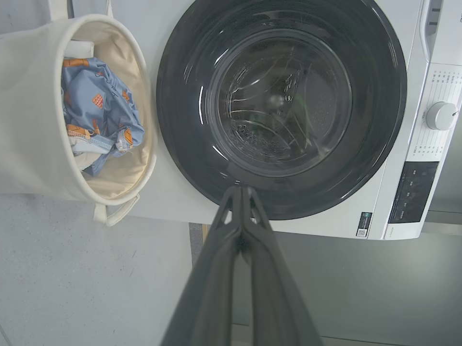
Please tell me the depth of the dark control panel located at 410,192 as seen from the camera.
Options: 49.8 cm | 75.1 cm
49.8 cm
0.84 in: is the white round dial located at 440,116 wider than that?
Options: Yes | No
Yes
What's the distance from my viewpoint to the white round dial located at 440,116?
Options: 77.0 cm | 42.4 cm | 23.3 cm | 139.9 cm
42.4 cm
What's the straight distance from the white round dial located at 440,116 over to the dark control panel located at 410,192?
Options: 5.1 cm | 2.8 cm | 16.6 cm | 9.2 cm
16.6 cm
